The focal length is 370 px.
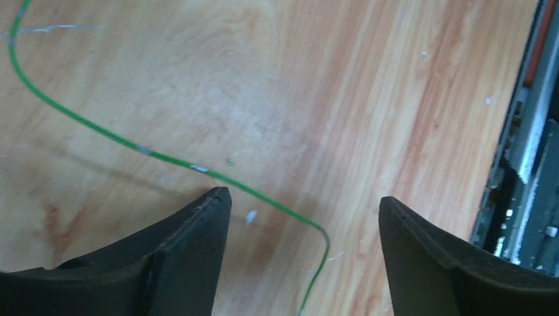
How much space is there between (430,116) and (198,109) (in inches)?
5.03

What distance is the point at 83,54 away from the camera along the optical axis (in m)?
0.137

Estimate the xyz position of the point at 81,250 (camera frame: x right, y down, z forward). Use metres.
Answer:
(-0.071, 0.033, 0.139)

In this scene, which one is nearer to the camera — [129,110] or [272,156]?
[129,110]

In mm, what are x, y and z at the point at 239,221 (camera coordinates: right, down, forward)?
(-17, 27, 161)

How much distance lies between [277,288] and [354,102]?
0.314 ft

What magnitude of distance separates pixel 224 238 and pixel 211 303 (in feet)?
0.084

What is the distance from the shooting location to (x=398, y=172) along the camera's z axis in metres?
0.195

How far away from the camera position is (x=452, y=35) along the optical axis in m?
0.208

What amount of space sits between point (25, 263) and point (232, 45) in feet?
0.360

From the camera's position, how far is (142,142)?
14.6cm

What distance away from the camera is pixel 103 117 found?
0.140 m

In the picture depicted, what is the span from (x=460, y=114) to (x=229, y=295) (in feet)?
0.531

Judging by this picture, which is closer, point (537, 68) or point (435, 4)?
point (435, 4)

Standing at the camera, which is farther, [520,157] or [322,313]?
[520,157]

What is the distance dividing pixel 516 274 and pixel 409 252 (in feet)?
0.109

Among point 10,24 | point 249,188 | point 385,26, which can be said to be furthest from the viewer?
point 385,26

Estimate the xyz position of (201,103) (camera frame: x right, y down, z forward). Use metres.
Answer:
(-0.031, -0.022, 0.154)

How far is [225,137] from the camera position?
0.158m

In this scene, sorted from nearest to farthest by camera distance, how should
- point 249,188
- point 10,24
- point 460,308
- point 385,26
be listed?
point 460,308
point 10,24
point 249,188
point 385,26

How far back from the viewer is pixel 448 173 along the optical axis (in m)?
0.210

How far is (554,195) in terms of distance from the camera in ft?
0.823

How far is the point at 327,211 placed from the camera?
0.178 m
